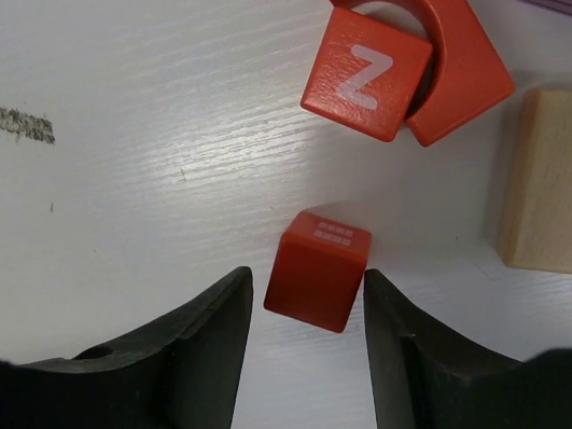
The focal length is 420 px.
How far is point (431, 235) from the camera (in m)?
0.159
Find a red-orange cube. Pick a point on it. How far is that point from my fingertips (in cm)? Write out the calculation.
Where the fingertips would meet: at (306, 278), depth ≈ 14.9 cm
Red-orange cube: at (319, 267), depth ≈ 13.8 cm
Ahead = object depth - fingertip depth = 13.8 - 14.9 = -1.1 cm
Right of the fingertips ≈ 0.5 cm
Down from the fingertips ≈ -0.5 cm
Straight-line distance = sqrt(ahead^2 + right^2 + down^2) = sqrt((-1.1)^2 + 0.5^2 + (-0.5)^2) = 1.3 cm
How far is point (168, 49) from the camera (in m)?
0.155
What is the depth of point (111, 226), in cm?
18.1
